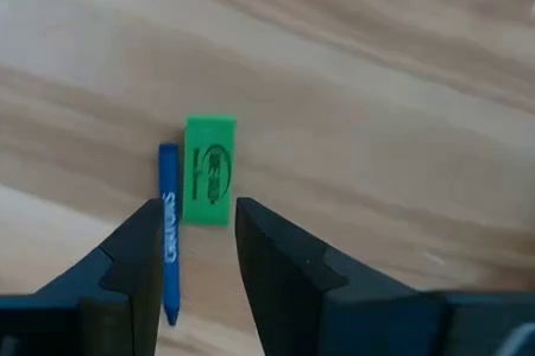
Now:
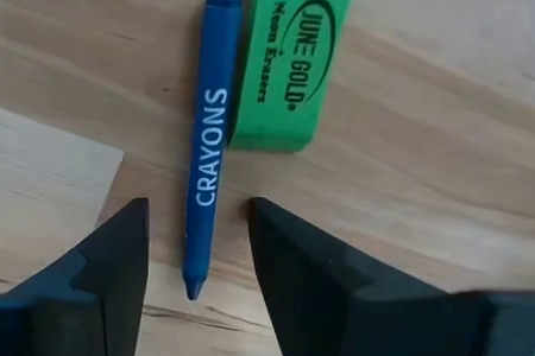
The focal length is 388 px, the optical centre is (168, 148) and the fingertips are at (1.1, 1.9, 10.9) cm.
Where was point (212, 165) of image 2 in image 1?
[172, 235]
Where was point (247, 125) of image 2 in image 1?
[189, 212]
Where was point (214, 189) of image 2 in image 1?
[175, 249]
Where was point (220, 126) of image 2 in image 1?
[173, 212]
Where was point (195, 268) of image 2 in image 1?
[171, 303]
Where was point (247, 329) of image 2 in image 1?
[215, 352]
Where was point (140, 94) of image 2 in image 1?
[129, 195]
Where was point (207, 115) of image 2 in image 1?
[166, 207]
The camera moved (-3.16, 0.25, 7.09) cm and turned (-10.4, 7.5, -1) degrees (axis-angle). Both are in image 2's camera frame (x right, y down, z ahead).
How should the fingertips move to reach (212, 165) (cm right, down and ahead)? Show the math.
Match in image 1: (172, 235)
Lens distortion: small
Without the rotation = (172, 235) rotated by (10.4, -7.5, 1) degrees = (120, 163)
Shift in x = 120 - 212 = -92 px
Pixels from centre = 120 - 168 = -48 px
Depth = (focal length × move right - pixels from centre × move ahead) / shift = (388 × (-3.16) - (-48) × 7.09) / (-92) = (-1226.08 - (-340.32)) / (-92) = -885.76 / (-92) = 9.6 cm
Right of the camera = (x - centre x) × depth / focal length = (212 - 168) × 9.6 / 388 = 1.1 cm
Down from the camera = (y - centre y) × depth / focal length = (165 - 148) × 9.6 / 388 = 0.4 cm
From the fingertips = (right, down, depth) - fingertips = (1.1, 0.4, 9.6) - (1.1, 1.9, 10.9) = (0.0, -1.5, -1.3) cm
Is that point where the fingertips would close? maybe
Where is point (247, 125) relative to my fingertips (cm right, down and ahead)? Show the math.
Match in image 1: (189, 212)
Lens distortion: small
Without the rotation = (189, 212) rotated by (10.4, -7.5, 1) degrees = (138, 141)
Shift in x = 138 - 247 = -109 px
Pixels from centre = 138 - 168 = -30 px
Depth = (focal length × move right - pixels from centre × move ahead) / shift = (388 × (-3.16) - (-30) × 7.09) / (-109) = (-1226.08 - (-212.7)) / (-109) = -1013.38 / (-109) = 9.3 cm
Right of the camera = (x - centre x) × depth / focal length = (247 - 168) × 9.3 / 388 = 1.9 cm
Down from the camera = (y - centre y) × depth / focal length = (125 - 148) × 9.3 / 388 = -0.6 cm
From the fingertips = (right, down, depth) - fingertips = (1.9, -0.6, 9.3) - (1.1, 1.9, 10.9) = (0.8, -2.5, -1.6) cm
Is that point where the fingertips would close? no
